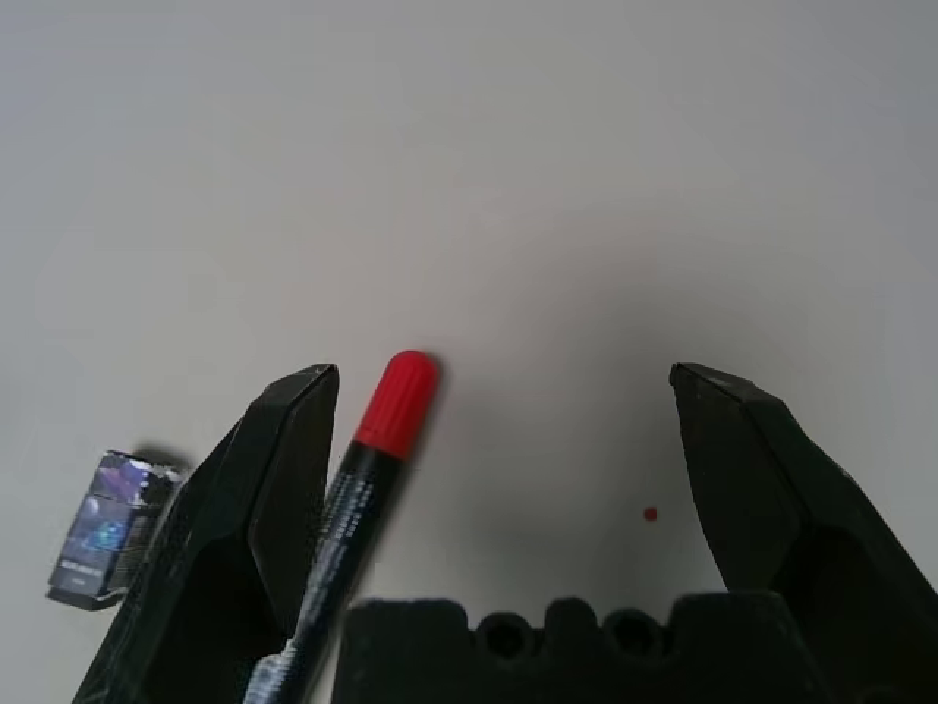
how long is the red cap at (396, 414)
(in millimetres) No need to be exact.
32
gripper aperture needed for the red cap at (396, 414)? (in millimetres) No need to be exact.
17
Give me the range from the camera to the red cap at (396, 414). (in millimetres) No need to be exact.
176
How far into the scene is the marker at (362, 484), counting from the camera? (in millimetres) No need to be exact.
169
